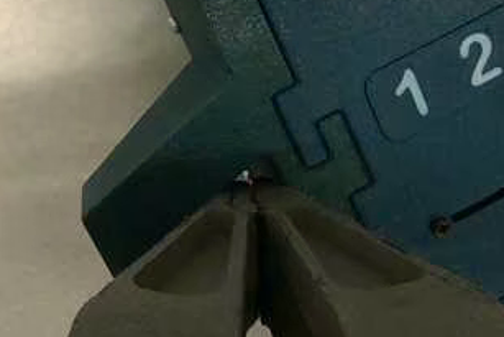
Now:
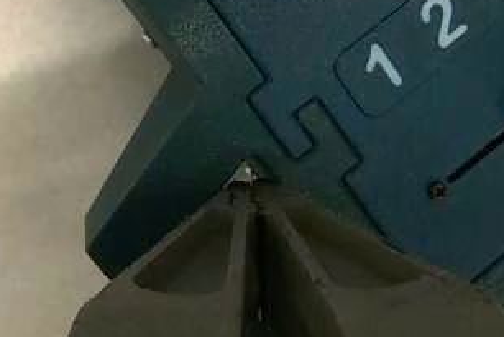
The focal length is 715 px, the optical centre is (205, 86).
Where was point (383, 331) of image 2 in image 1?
on the gripper
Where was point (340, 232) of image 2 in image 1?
on the gripper
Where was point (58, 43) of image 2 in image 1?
out of view
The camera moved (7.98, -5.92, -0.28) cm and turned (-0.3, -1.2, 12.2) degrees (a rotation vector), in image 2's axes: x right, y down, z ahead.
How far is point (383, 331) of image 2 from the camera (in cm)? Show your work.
Same point in image 1: it moves with the camera, so can't triangulate
Depth ≈ 7.8 cm
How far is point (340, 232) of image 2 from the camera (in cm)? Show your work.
Same point in image 1: it moves with the camera, so can't triangulate
Depth ≈ 10.6 cm
